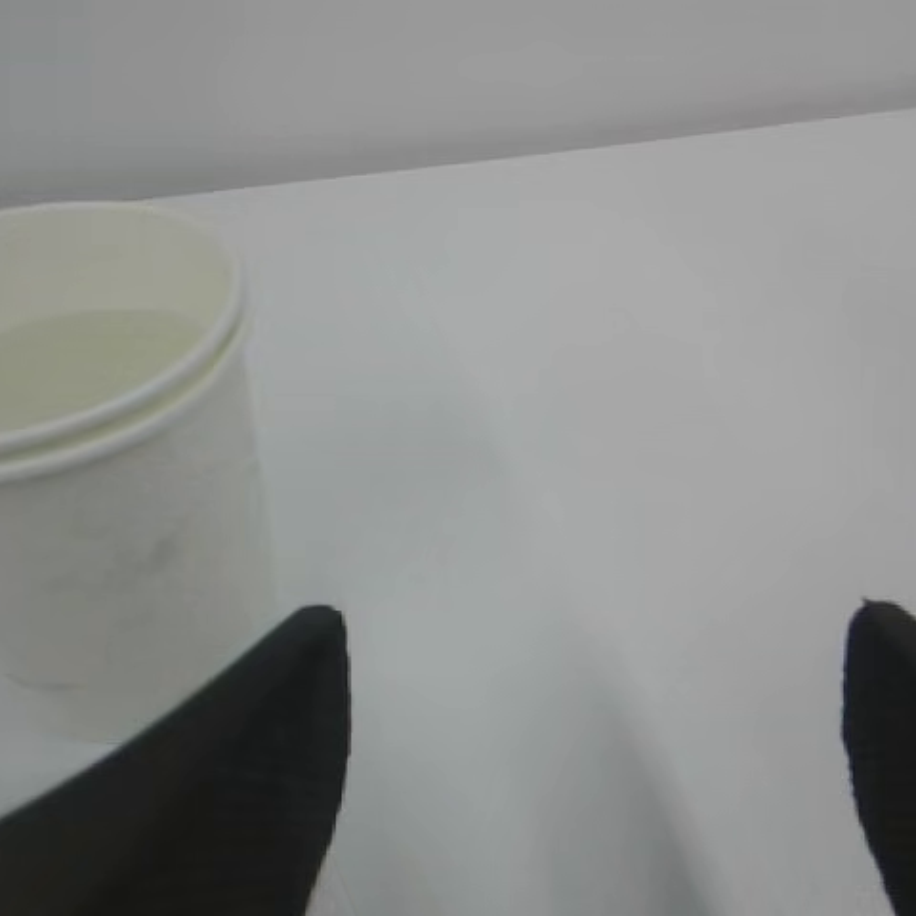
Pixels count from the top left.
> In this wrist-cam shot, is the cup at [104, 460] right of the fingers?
no
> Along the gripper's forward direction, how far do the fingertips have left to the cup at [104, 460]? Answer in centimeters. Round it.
about 3 centimeters
